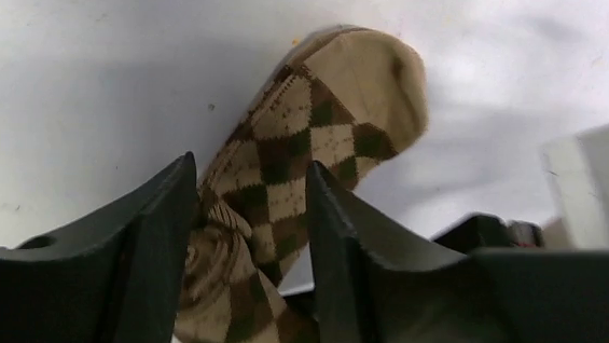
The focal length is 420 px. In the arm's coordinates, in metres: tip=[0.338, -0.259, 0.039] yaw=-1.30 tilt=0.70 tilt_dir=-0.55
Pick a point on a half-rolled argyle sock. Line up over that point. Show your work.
Half-rolled argyle sock: at (344, 106)
Going straight down, the gripper lands at: (216, 136)
Offset right in the picture ~ 0.055 m
Offset up in the picture ~ 0.007 m
Picture right, in the arm's axes = (cos(yaw), sin(yaw)) = (cos(-1.30), sin(-1.30)) = (0.267, -0.964)
Picture up, in the arm's axes = (-sin(yaw), cos(yaw)) = (0.964, 0.267)
Move = offset right * picture right + offset up * picture up = 0.055 * (0.267, -0.964) + 0.007 * (0.964, 0.267) = (0.021, -0.051) m
New position = tip + move = (0.338, -0.259) + (0.021, -0.051) = (0.359, -0.310) m
Distance to move = sqrt(0.021**2 + (-0.051)**2) = 0.055 m
Already lined up (within 0.02 m)? 0.055 >= 0.02, so no
